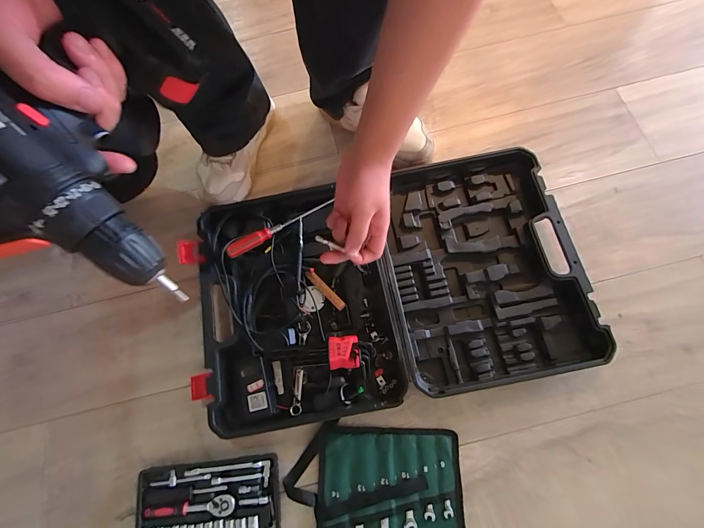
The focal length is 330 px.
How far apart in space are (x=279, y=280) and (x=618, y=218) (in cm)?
72.7

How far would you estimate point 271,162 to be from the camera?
725 mm

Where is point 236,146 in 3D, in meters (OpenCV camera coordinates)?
(-0.221, -0.224, 0.634)

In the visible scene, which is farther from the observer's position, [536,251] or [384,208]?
[536,251]

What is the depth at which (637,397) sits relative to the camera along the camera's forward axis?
0.572 meters

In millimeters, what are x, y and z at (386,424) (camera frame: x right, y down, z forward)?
(59, 273, 565)

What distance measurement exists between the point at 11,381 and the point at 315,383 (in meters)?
0.557

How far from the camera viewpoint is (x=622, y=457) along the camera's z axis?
0.551 m

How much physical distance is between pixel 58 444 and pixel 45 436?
27 mm

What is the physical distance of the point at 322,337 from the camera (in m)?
0.580

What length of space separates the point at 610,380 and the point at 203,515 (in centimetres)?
71.5

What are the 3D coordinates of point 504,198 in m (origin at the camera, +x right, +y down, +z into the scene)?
(0.310, -0.134, 0.676)

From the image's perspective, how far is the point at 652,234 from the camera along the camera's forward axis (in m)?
0.694

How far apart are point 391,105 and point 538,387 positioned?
525 mm

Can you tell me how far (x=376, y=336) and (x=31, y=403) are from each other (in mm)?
623

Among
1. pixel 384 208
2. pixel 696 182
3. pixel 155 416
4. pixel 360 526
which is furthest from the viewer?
pixel 696 182

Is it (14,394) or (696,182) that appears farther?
(696,182)

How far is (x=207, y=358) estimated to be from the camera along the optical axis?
56.3 cm

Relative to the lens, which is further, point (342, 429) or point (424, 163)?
point (424, 163)

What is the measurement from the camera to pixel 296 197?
2.216 ft

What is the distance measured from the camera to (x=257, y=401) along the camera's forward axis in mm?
547

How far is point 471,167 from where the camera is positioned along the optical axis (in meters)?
0.695

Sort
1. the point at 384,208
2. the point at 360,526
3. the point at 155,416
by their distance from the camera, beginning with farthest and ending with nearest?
the point at 155,416 → the point at 360,526 → the point at 384,208
